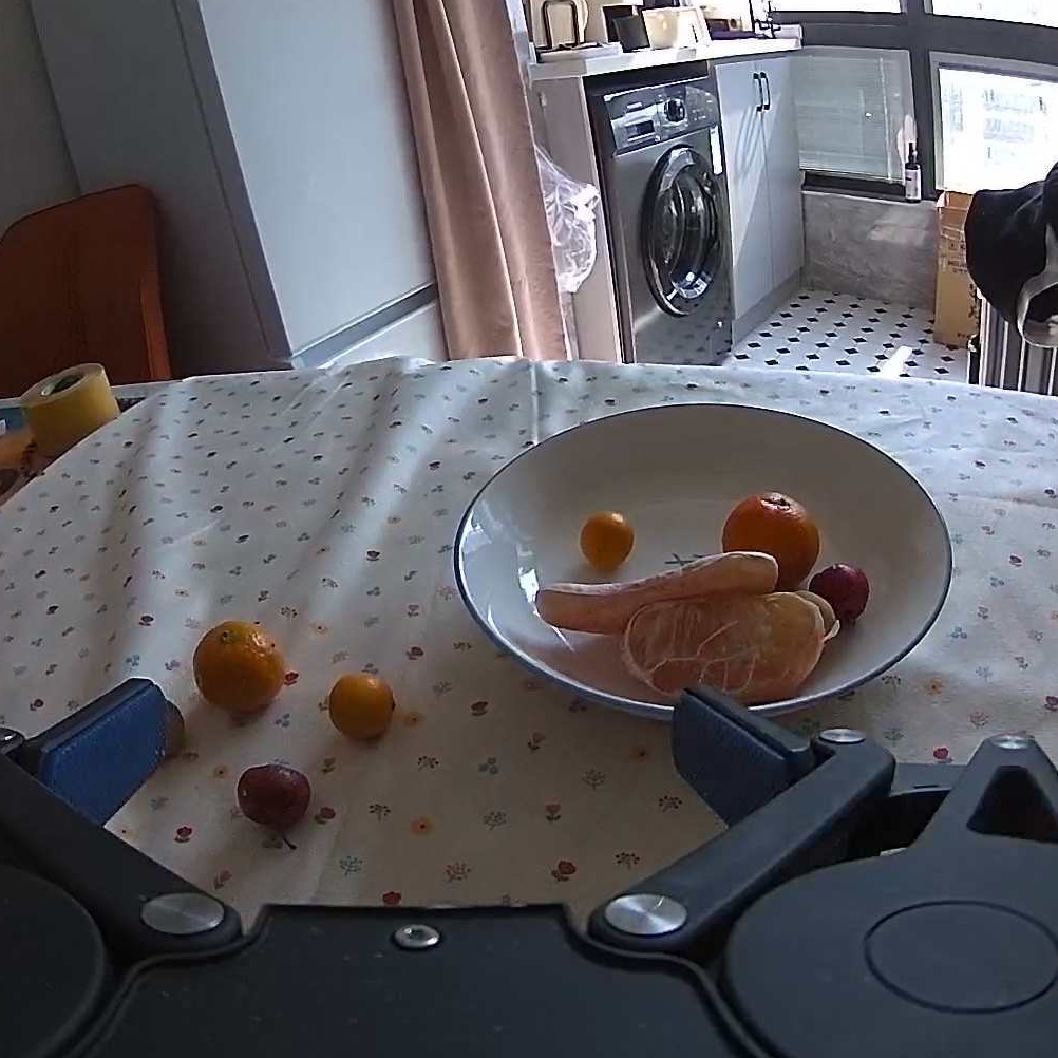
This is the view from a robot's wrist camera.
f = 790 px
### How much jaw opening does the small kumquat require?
1.1 inches.

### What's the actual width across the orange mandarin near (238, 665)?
1.5 inches.

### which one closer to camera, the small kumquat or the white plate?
The small kumquat.

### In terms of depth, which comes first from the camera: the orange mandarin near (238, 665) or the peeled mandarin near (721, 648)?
The peeled mandarin.

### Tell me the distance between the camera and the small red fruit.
10.0 inches.

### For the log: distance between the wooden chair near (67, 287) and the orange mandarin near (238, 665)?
42.5 inches.

